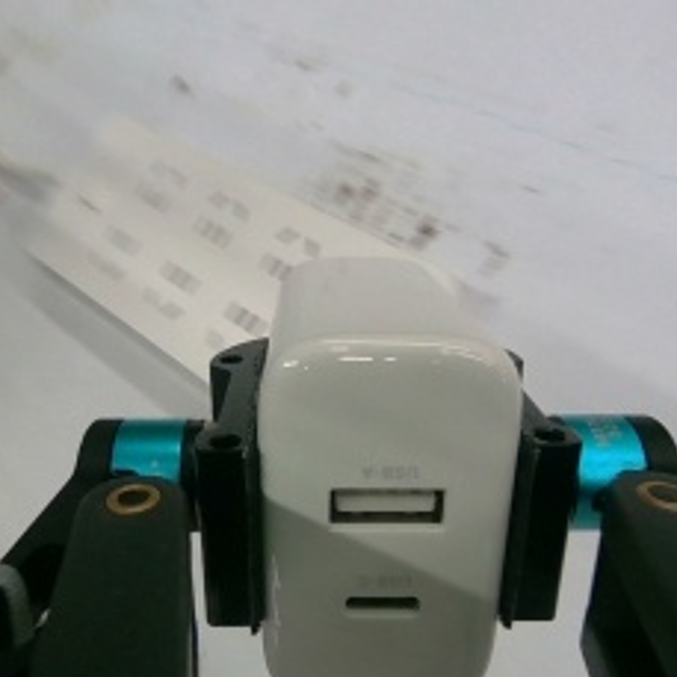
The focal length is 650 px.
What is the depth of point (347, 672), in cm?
8.5
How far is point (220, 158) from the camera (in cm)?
33.8
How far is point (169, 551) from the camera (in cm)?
6.3
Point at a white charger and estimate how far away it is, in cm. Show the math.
Position in the image: (391, 394)
Edge pixels: (264, 483), (509, 483)
Apparent size = 509 - 264 = 245 px
Real size ≈ 2.9 cm
Depth = focal length * real size / apparent size = 650 * 2.9 / 245 = 7.7 cm
